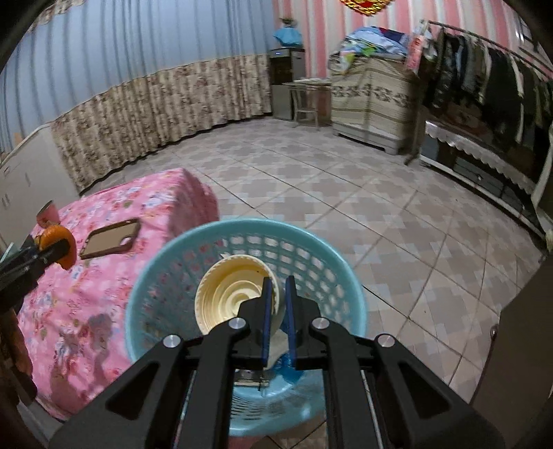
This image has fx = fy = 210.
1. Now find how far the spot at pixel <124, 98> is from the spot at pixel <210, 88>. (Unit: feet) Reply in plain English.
Roughly 3.5 ft.
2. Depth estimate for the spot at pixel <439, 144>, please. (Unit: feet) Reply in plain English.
Its depth is about 4.2 ft.
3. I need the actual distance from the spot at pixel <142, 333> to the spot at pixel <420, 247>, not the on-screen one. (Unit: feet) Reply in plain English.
~3.5 ft
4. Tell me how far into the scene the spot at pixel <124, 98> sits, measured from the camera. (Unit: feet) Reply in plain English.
It's about 5.0 ft away.
